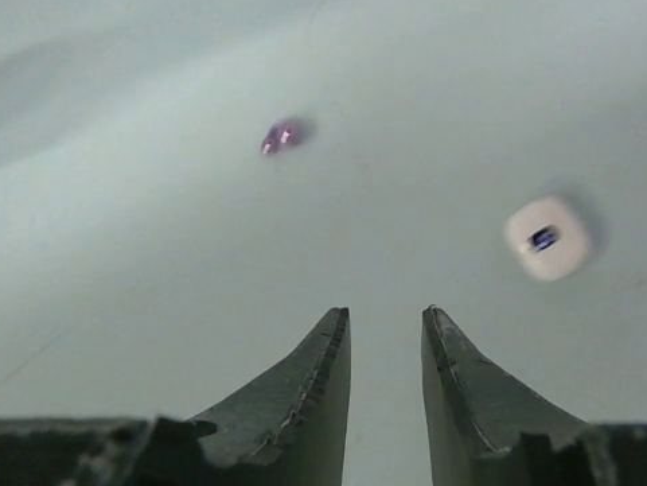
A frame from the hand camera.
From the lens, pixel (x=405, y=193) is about 409 mm away.
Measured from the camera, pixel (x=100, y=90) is 474 mm away.
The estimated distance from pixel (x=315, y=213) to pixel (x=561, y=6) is 248 mm.
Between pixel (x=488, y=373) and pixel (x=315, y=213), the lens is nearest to pixel (x=488, y=373).
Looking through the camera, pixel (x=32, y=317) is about 431 mm away.
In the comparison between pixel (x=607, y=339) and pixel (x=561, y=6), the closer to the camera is pixel (x=607, y=339).
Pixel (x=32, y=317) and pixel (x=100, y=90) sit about 179 mm from each other.
